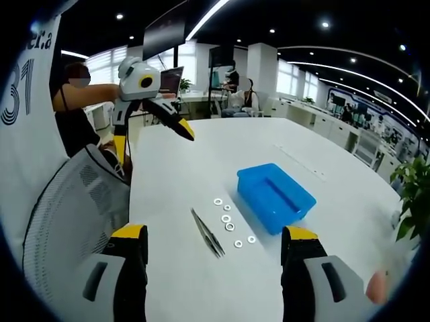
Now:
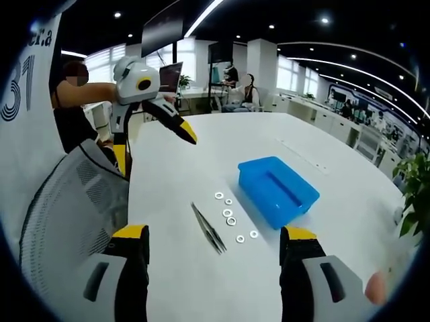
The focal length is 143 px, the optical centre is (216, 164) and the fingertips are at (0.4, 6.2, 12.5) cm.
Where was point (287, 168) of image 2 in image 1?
[285, 175]
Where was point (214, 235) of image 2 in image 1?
[213, 240]
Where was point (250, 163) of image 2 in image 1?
[249, 170]
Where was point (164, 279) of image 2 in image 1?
[163, 281]
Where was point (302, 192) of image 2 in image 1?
[299, 198]
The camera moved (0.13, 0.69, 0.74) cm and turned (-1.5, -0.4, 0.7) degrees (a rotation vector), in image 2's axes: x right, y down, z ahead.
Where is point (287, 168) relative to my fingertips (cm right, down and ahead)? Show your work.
In image 1: (285, 175)
Lens distortion: small
Corrected for the turn = (285, 175) rotated by (1.5, 0.4, -0.7) degrees = (286, 170)
Disparity in y = 170 - 168 = 2 px, too small to triangulate
Depth ~ 32.1 cm
Right of the camera ~ 17.8 cm
Down from the camera ~ 0.9 cm
Offset = (right, down, depth) - fingertips = (17.8, 0.9, 32.1) - (0.4, 6.2, 12.5) = (17.4, -5.3, 19.6) cm
Is that point where the fingertips would close? no
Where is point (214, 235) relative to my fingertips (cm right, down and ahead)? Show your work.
In image 1: (213, 240)
Lens distortion: small
Corrected for the turn = (213, 240) rotated by (1.5, 0.4, -0.7) degrees = (215, 235)
Disparity in x = 215 - 214 = 1 px, too small to triangulate
Depth ~ 22.8 cm
Right of the camera ~ -0.4 cm
Down from the camera ~ 12.5 cm
Offset = (right, down, depth) - fingertips = (-0.4, 12.5, 22.8) - (0.4, 6.2, 12.5) = (-0.8, 6.3, 10.3) cm
Is that point where the fingertips would close? no
